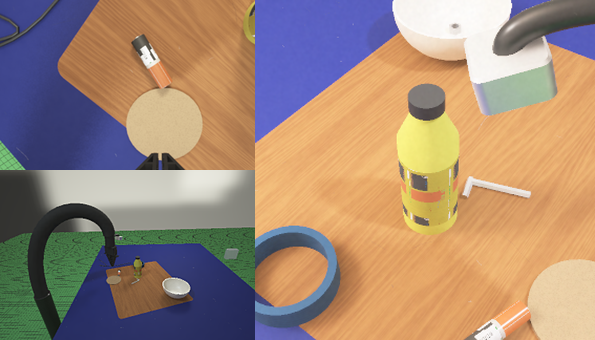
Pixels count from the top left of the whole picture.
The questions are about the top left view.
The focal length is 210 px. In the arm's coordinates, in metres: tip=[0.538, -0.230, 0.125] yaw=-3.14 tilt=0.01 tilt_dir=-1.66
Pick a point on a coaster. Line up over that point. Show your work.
Coaster: at (164, 122)
Going straight down, the gripper lands at: (159, 121)
Gap right in the picture ≈ 0.007 m
Gap up in the picture ≈ -0.002 m
Picture right, in the arm's axes = (cos(yaw), sin(yaw)) = (cos(-3.14), sin(-3.14)) = (-1.000, -0.002)
Picture up, in the arm's axes = (-sin(yaw), cos(yaw)) = (0.002, -1.000)
Move = gap right × picture right + gap up × picture up = 0.007 × (-1.000, -0.002) + (-0.002) × (0.002, -1.000) = (-0.007, 0.002) m
New position = tip + move = (0.538, -0.230) + (-0.007, 0.002) = (0.531, -0.228) m
Distance to move = √((-0.007)² + 0.002²) = 0.007 m
Lined up before the move (within 0.02 m)? 0.007 < 0.02, so yes
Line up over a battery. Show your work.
Battery: at (151, 61)
Going straight down, the gripper lands at: (159, 121)
Gap right in the picture ≈ -0.009 m
Gap up in the picture ≈ 0.078 m
Picture right, in the arm's axes = (cos(yaw), sin(yaw)) = (cos(-3.14), sin(-3.14)) = (-1.000, -0.002)
Picture up, in the arm's axes = (-sin(yaw), cos(yaw)) = (0.002, -1.000)
Move = gap right × picture right + gap up × picture up = -0.009 × (-1.000, -0.002) + 0.078 × (0.002, -1.000) = (0.009, -0.078) m
New position = tip + move = (0.538, -0.230) + (0.009, -0.078) = (0.547, -0.308) m
Distance to move = √(0.009² + (-0.078)²) = 0.079 m
Lined up before the move (within 0.02 m)? 0.079 ≥ 0.02, so no
